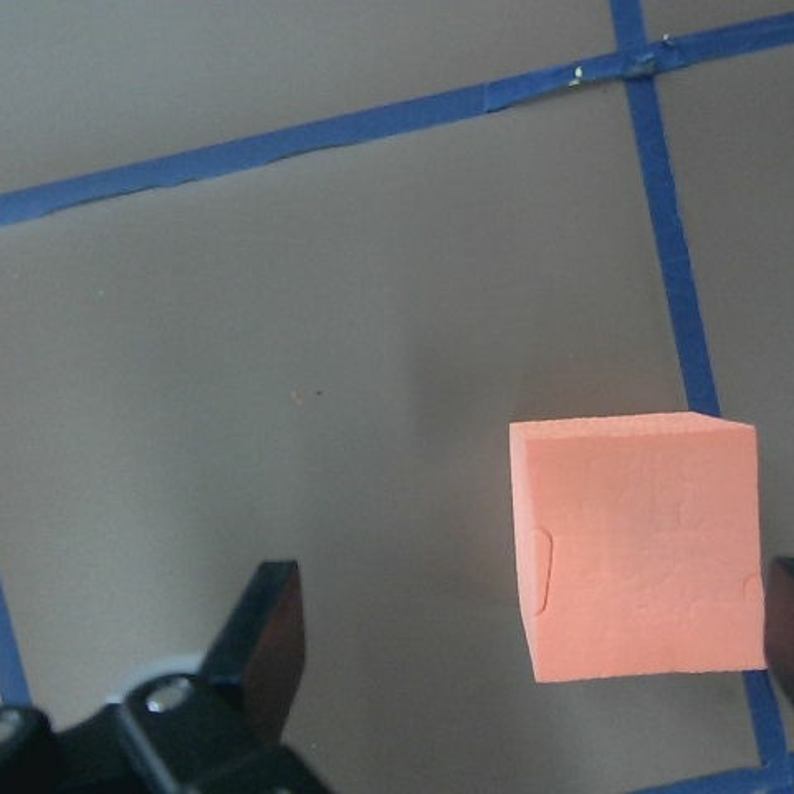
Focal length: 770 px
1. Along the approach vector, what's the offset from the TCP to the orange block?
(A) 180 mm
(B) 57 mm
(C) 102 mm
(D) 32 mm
(D)
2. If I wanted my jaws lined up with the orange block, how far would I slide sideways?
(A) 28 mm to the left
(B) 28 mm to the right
(B)
